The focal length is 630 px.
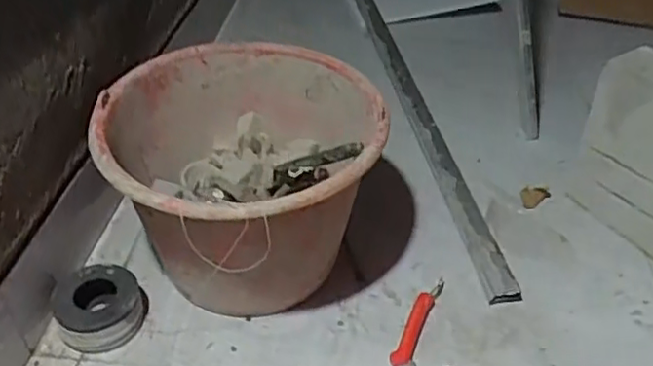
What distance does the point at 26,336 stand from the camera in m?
0.644

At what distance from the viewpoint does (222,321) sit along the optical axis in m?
0.676

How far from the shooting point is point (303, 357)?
2.095 feet

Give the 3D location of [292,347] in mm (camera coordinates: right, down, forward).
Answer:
(-34, 169, 646)

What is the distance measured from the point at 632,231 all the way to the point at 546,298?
0.168 m

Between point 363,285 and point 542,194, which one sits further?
point 542,194

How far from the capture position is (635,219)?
2.495ft

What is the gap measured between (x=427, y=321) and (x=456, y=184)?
0.216 m

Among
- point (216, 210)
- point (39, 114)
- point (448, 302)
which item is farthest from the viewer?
point (448, 302)

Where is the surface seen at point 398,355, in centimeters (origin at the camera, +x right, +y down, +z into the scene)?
(7.1, 17.1, 62.3)

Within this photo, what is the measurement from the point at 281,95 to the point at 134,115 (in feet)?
0.596

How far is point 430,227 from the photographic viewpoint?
803 millimetres

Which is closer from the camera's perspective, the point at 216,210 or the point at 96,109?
the point at 216,210

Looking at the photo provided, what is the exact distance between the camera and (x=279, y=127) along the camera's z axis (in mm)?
784

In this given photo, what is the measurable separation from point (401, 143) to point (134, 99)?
15.87 inches

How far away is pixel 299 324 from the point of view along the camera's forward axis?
0.669 metres

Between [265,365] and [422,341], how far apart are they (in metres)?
0.160

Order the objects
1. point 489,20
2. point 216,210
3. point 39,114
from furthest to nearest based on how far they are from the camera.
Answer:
point 489,20 → point 39,114 → point 216,210

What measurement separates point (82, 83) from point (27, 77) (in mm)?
127

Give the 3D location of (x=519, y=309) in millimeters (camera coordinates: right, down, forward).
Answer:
(211, 137, 687)

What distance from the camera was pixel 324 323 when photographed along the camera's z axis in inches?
26.52

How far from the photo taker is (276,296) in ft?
2.165
